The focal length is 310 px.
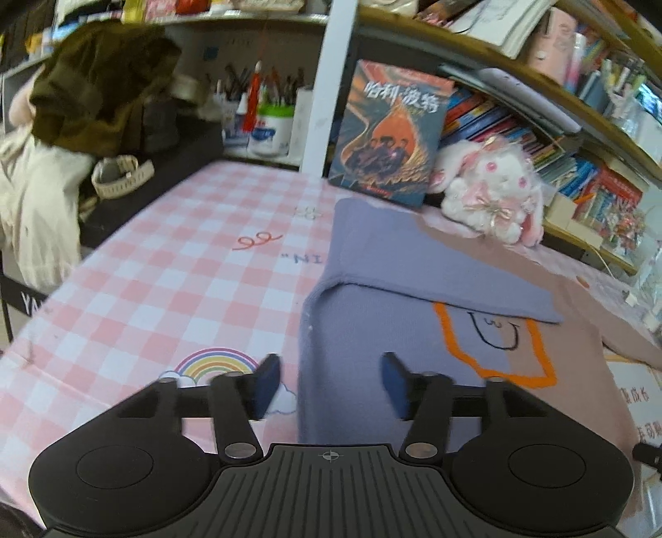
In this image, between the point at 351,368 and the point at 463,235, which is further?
the point at 463,235

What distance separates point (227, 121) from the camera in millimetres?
613

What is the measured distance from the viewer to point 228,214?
1.221ft

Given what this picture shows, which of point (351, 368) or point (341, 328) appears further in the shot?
point (341, 328)

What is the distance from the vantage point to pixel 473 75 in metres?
0.437

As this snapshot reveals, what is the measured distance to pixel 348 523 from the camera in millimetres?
41

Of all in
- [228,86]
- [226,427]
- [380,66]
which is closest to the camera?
[226,427]

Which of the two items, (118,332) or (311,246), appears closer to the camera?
(118,332)

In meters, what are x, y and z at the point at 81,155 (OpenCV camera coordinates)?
(-0.357, -0.187, 0.303)

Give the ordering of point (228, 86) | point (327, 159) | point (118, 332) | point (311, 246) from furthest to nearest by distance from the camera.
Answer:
point (228, 86) → point (327, 159) → point (311, 246) → point (118, 332)

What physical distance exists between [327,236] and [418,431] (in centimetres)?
32.0

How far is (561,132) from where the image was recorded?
42.7cm

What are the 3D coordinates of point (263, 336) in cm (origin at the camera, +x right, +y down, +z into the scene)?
(-5.4, 3.9, 23.7)

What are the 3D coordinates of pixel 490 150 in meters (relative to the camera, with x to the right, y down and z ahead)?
(0.263, -0.226, 0.432)

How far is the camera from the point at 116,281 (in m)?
0.243

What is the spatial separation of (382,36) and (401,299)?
0.540 metres

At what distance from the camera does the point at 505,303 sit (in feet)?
1.050

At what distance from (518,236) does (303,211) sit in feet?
1.251

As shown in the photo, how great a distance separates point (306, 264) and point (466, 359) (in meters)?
0.183

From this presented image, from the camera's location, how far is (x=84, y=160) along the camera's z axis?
304 millimetres

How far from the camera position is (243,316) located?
0.248 m

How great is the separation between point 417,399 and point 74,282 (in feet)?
1.029

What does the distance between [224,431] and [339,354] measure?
0.164 m
